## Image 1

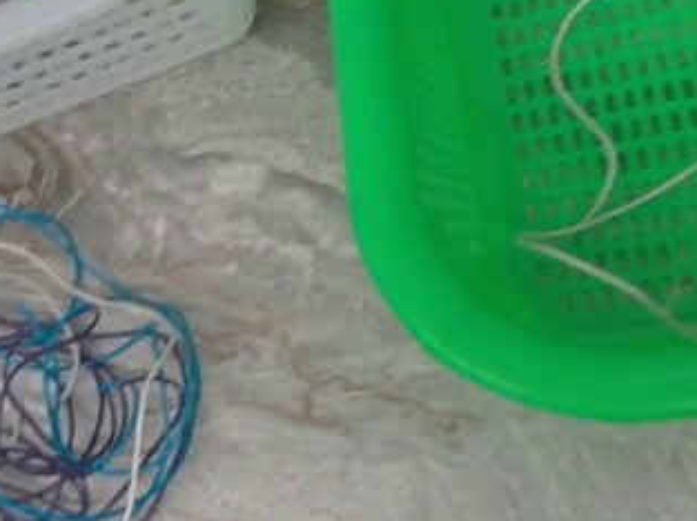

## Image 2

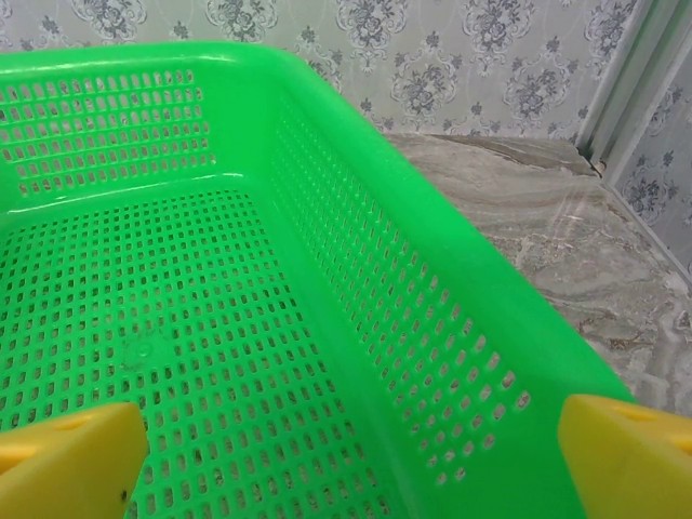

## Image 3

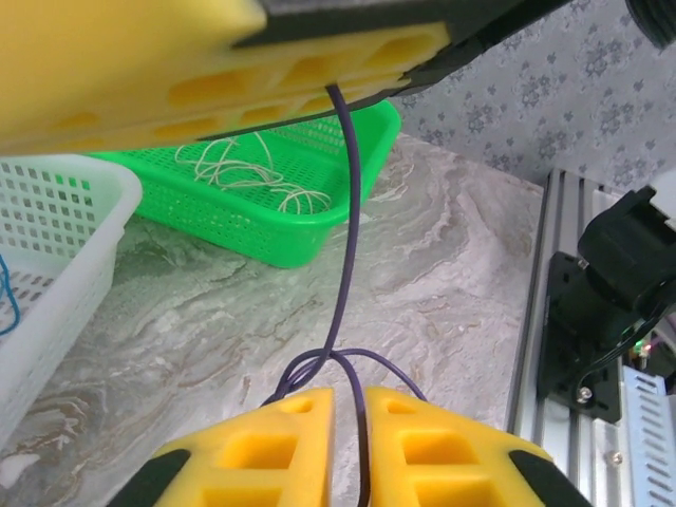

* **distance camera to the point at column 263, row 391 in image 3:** 32.2 centimeters.
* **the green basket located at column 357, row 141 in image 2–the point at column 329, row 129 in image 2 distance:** 2.5 centimeters.
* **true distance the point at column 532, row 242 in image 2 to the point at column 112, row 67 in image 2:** 30.8 centimeters.
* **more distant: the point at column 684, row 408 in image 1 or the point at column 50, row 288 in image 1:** The point at column 50, row 288 in image 1.
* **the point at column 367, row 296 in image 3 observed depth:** 40.5 centimeters.
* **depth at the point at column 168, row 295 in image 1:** 33.8 centimeters.
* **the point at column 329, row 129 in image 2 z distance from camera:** 22.4 centimeters.
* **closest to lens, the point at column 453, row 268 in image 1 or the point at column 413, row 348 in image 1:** The point at column 453, row 268 in image 1.
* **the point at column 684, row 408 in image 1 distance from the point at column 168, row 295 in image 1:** 20.3 centimeters.
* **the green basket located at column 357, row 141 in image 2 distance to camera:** 20.7 centimeters.
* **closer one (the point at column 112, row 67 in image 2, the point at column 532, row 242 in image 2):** The point at column 112, row 67 in image 2.
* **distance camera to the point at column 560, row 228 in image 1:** 31.0 centimeters.
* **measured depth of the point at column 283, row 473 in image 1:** 30.8 centimeters.
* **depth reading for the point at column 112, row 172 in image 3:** 30.8 centimeters.
